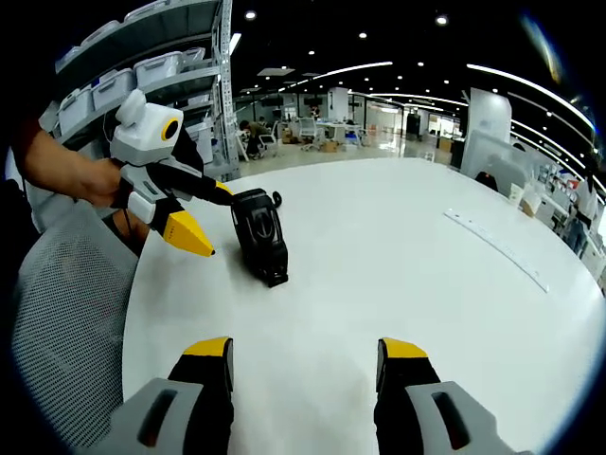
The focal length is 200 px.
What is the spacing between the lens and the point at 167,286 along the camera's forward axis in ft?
0.703

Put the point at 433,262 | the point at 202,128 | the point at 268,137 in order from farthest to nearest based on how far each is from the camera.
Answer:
the point at 268,137 → the point at 202,128 → the point at 433,262

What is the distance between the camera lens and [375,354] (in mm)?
147

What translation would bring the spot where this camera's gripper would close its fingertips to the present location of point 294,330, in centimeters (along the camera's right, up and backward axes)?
(-1.4, -1.9, -4.7)

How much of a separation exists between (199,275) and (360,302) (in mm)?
199

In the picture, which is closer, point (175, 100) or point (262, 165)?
point (175, 100)

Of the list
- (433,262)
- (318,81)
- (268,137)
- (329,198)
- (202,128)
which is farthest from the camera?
(318,81)

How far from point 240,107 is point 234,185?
5.792 metres

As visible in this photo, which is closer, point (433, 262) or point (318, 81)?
point (433, 262)

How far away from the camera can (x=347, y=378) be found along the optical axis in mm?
131

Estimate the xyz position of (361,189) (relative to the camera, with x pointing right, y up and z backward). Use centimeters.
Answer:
(13.0, 12.4, -44.3)

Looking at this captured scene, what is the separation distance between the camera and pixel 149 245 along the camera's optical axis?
0.296m

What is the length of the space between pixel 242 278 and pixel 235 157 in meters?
0.896

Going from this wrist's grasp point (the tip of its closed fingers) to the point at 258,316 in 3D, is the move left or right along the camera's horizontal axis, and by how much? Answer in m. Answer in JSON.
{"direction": "left", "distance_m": 0.050}

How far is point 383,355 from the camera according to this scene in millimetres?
88

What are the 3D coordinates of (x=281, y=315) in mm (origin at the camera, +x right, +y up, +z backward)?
(-23, -71, -186)

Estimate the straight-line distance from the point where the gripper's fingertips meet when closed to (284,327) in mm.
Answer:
58

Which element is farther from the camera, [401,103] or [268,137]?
[401,103]

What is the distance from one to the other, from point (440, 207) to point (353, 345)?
1.254 feet

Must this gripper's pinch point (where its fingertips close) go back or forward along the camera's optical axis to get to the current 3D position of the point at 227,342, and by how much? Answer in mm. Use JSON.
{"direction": "back", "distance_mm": 32}

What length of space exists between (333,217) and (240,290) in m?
0.197

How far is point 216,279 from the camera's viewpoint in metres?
0.228

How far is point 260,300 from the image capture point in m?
0.202

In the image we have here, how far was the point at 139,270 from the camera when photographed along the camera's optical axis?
0.240m

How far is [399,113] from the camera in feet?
14.950

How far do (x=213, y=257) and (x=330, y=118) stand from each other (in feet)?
18.827

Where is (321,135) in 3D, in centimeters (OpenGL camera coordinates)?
(38.5, 256.5, -431.3)
